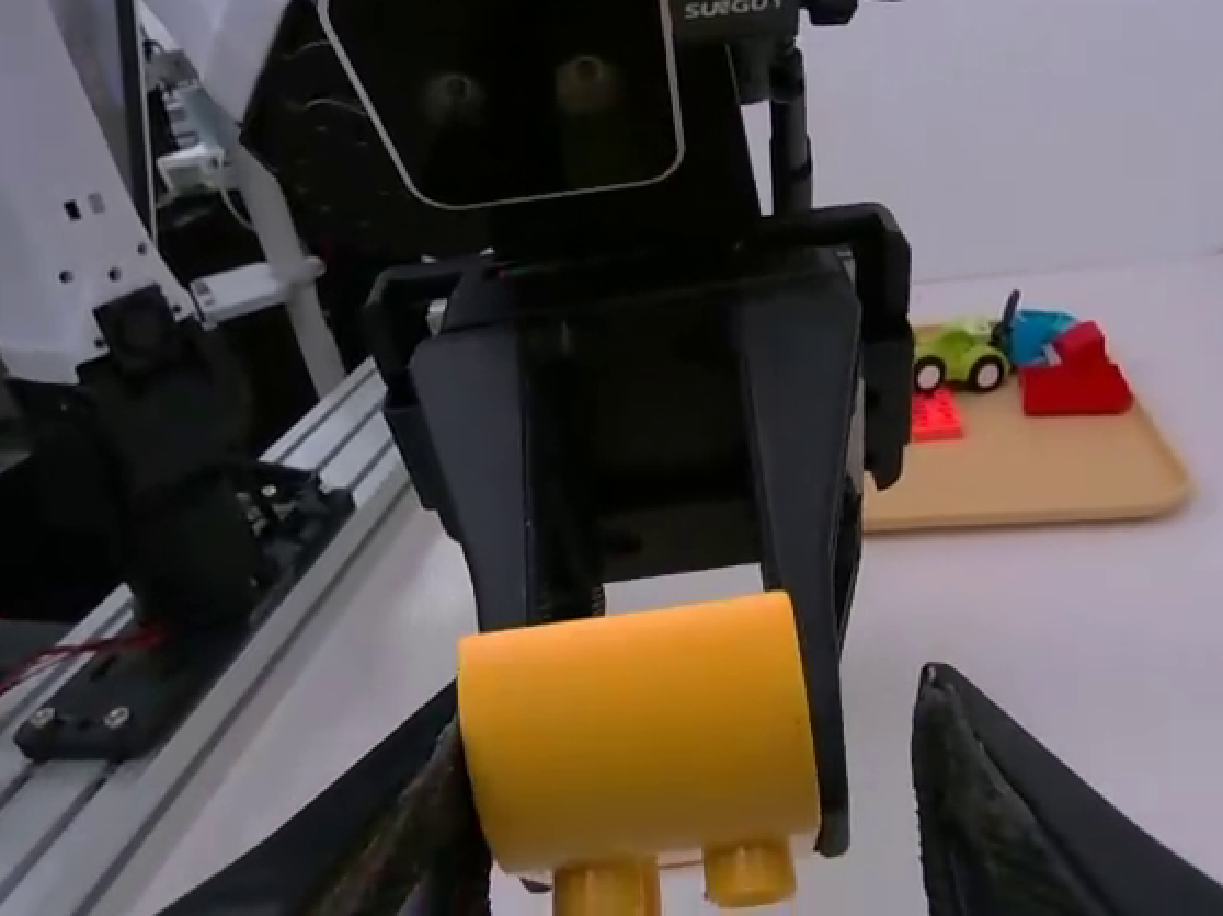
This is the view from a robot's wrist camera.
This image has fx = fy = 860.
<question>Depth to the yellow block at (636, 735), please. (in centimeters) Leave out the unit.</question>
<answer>8.1</answer>
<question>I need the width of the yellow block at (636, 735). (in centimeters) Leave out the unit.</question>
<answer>3.2</answer>
